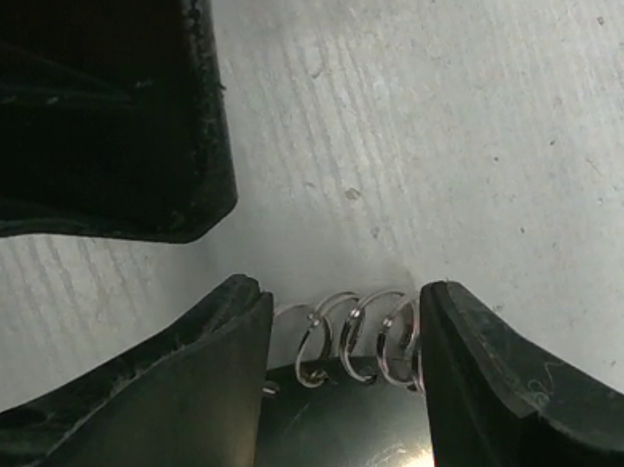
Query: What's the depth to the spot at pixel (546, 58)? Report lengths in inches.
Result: 6.6 in.
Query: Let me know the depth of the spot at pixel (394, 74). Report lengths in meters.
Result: 0.164 m.
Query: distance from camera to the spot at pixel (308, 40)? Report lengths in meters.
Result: 0.161 m.
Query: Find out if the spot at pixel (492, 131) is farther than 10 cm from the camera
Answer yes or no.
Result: Yes.
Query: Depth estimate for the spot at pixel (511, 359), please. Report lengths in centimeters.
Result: 9.4 cm.
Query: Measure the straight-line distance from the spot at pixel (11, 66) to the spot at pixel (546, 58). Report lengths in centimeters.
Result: 13.6 cm.
